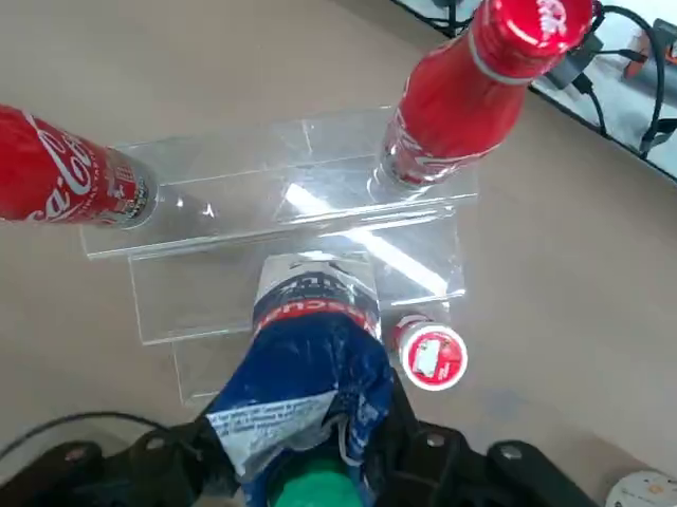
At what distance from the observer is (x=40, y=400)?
0.449 m

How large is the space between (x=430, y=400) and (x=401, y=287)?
0.175 meters

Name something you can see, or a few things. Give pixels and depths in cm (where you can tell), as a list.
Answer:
- clear display stand (296, 226)
- plastic bottle (307, 369)
- small red-capped jar (428, 354): 33.7 cm

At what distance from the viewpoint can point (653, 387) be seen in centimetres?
45.9

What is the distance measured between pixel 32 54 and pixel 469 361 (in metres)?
0.579

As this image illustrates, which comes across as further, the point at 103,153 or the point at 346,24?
the point at 346,24

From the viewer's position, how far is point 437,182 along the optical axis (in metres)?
0.266

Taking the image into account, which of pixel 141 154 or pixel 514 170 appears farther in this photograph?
pixel 514 170

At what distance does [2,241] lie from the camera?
0.442 m

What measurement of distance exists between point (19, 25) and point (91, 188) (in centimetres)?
37.5

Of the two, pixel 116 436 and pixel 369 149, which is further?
pixel 116 436

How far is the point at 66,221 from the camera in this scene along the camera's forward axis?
0.697ft

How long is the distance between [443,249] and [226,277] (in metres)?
0.226

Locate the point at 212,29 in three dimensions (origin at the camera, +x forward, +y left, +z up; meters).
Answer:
(0.435, 0.139, 0.246)

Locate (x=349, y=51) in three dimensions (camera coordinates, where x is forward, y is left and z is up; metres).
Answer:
(0.439, -0.008, 0.223)

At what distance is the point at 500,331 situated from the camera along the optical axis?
0.454 meters

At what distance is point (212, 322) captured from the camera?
0.444 metres

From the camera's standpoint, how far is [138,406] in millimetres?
451
